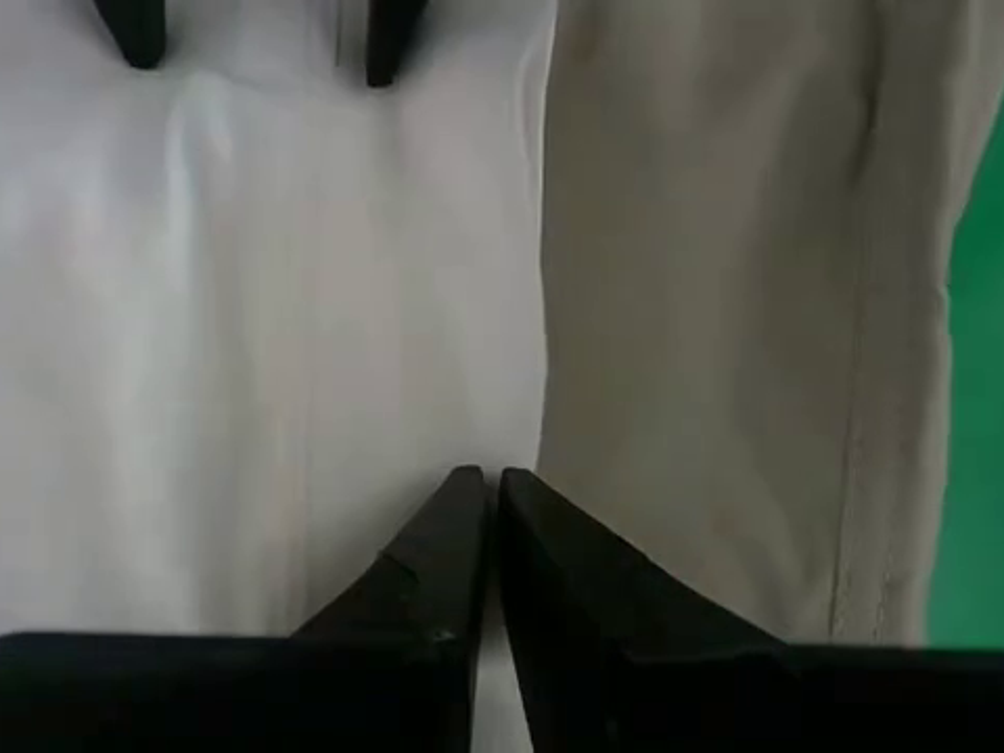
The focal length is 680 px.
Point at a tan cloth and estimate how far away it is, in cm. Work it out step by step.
Pixel: (768, 124)
Endpoints: (545, 266), (945, 323)
Size in the image = sqrt((945 - 545)^2 + (323 - 266)^2) = 404 px
Actual size: about 6.8 cm
Distance from the camera = focal length * actual size / size in the image = 680 * 6.8 / 404 = 11.4 cm
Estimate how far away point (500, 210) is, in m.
0.116
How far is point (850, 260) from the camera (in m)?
0.122
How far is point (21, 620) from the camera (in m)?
0.097
